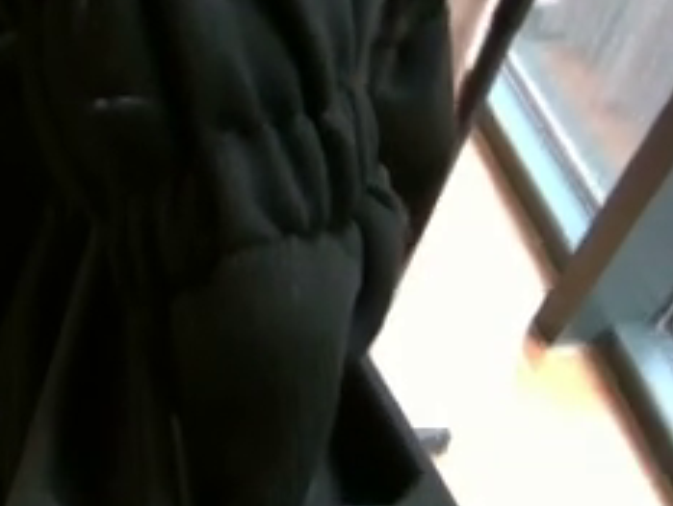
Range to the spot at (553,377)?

The spot at (553,377) sits about 60.4 inches away.

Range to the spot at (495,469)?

The spot at (495,469) sits about 55.0 inches away.

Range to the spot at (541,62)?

The spot at (541,62) sits about 73.2 inches away.

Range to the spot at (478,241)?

The spot at (478,241) sits about 66.9 inches away.

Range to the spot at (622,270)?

The spot at (622,270) sits about 56.8 inches away.

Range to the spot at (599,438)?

The spot at (599,438) sits about 58.0 inches away.

